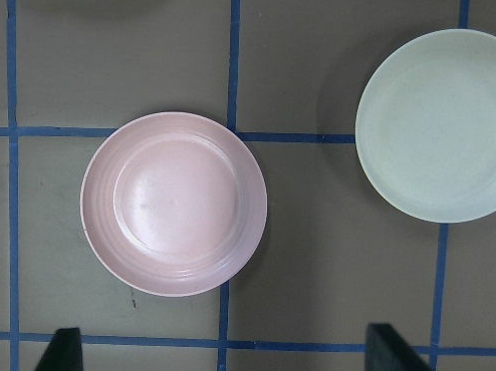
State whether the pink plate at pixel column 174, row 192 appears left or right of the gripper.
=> left
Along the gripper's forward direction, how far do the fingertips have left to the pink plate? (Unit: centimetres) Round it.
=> 36 cm
